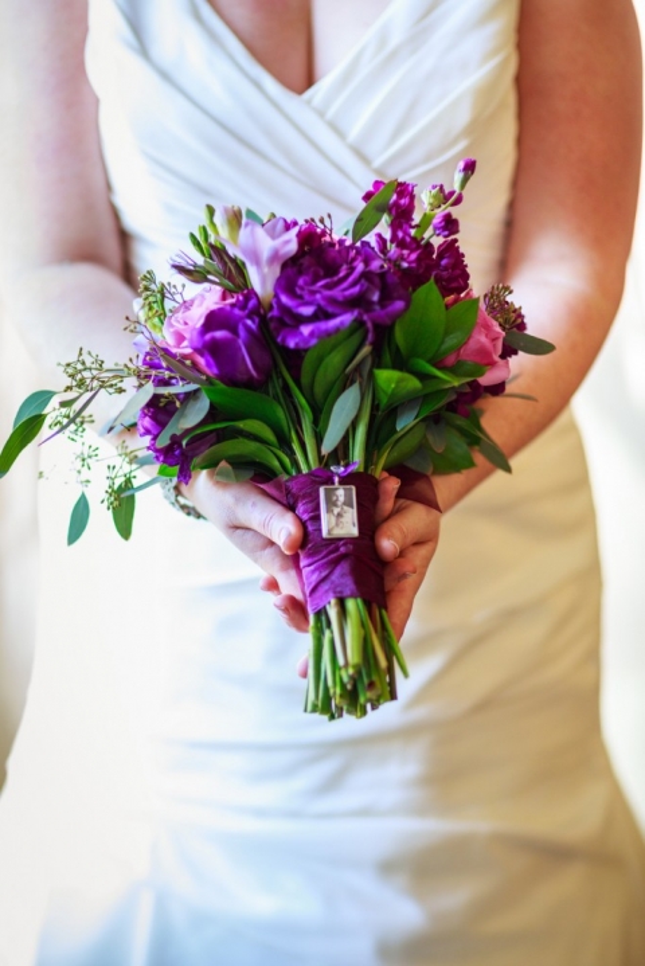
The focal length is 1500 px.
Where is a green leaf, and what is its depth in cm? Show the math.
Pixel: (239, 456)
Edge pixels: (198, 457), (278, 460)
Apparent size = sqrt((278 - 198)**2 + (460 - 457)**2) = 80 px
Actual size ~ 5.2 cm
Distance = focal length * actual size / apparent size = 1500 * 5.2 / 80 = 97.5 cm
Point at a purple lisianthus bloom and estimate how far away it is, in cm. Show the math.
Pixel: (335, 293)
Edge pixels: (269, 312), (397, 277)
Apparent size = sqrt((397 - 269)**2 + (312 - 277)**2) = 133 px
Actual size ~ 8.0 cm
Distance = focal length * actual size / apparent size = 1500 * 8.0 / 133 = 90.2 cm
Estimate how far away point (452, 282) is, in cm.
96.4
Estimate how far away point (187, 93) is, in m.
1.226
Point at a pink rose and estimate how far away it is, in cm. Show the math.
Pixel: (483, 351)
Edge pixels: (480, 304), (487, 384)
Apparent size = sqrt((487 - 480)**2 + (384 - 304)**2) = 80 px
Actual size ~ 5.2 cm
Distance = focal length * actual size / apparent size = 1500 * 5.2 / 80 = 97.5 cm
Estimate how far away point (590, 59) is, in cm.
126.9
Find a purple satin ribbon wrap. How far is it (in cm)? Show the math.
Pixel: (350, 552)
Edge pixels: (311, 613), (367, 473)
Apparent size = sqrt((367 - 311)**2 + (613 - 473)**2) = 151 px
Actual size ~ 9.3 cm
Distance = focal length * actual size / apparent size = 1500 * 9.3 / 151 = 92.4 cm
